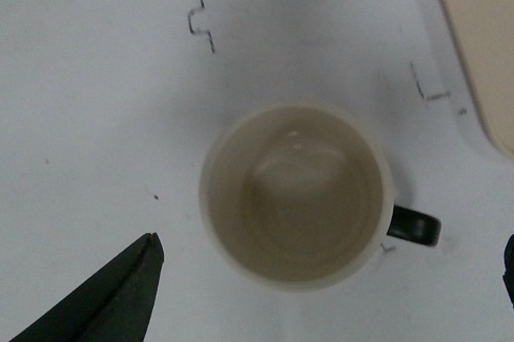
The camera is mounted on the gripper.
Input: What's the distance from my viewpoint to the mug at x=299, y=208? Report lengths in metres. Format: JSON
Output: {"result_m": 0.283}
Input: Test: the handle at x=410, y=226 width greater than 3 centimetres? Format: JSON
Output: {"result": false}
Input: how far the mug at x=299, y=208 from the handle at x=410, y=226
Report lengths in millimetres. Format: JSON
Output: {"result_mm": 90}
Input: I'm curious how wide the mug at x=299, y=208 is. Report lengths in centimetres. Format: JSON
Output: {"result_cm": 9.4}
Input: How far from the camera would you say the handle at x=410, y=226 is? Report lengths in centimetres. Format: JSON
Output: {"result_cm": 21.0}
